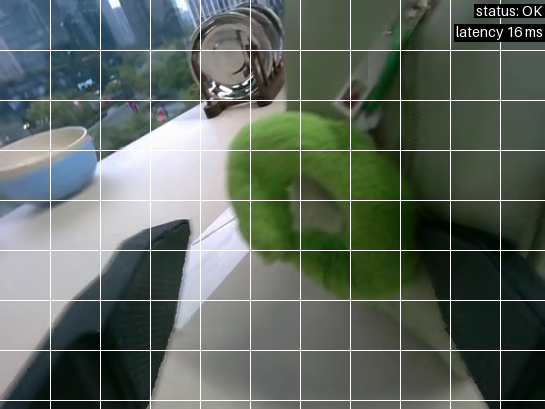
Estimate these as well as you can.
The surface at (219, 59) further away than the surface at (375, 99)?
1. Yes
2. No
1
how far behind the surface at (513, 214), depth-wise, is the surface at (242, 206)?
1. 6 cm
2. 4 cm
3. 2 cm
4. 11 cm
2
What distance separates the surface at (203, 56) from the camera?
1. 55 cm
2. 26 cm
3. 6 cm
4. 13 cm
1
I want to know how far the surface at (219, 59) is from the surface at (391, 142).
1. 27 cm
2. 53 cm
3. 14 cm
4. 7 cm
2
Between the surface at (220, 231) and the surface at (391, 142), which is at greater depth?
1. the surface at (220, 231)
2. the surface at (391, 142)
1
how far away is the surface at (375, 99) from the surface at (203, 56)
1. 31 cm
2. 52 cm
2
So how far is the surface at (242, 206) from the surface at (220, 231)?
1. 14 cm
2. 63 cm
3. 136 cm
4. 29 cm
1
